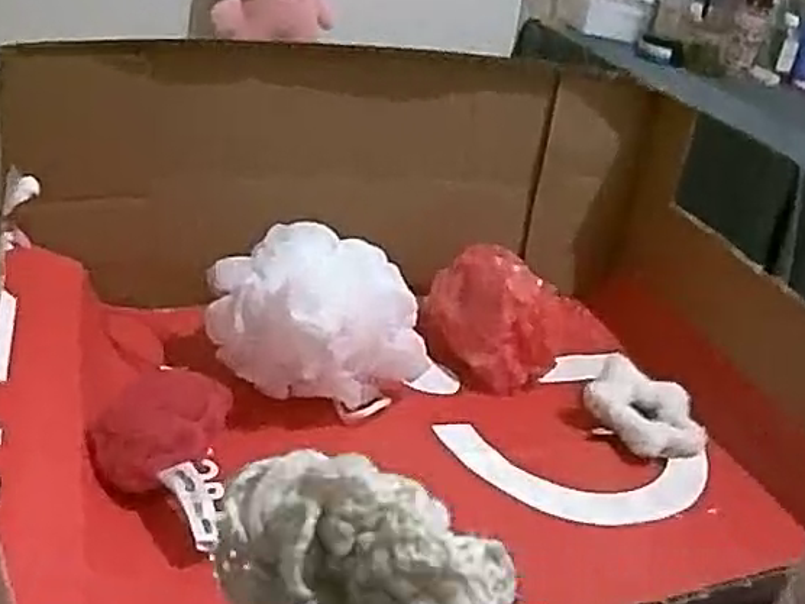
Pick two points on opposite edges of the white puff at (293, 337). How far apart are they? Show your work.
Physical span ≈ 8.2 cm
Edges: (235, 375), (398, 269)
Span in pixels = √((398 - 235)² + (375 - 269)²) = 194 px
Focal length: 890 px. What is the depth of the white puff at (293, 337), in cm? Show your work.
Distance = focal length · physical span / span in pixels = 890 · 8.2 / 194 = 37.6 cm
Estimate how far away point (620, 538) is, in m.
0.35
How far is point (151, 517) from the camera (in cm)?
31.2
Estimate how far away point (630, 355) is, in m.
0.48
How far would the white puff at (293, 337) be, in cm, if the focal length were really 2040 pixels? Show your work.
Distance = focal length · physical span / span in pixels = 2040 · 8.2 / 194 = 86.2 cm
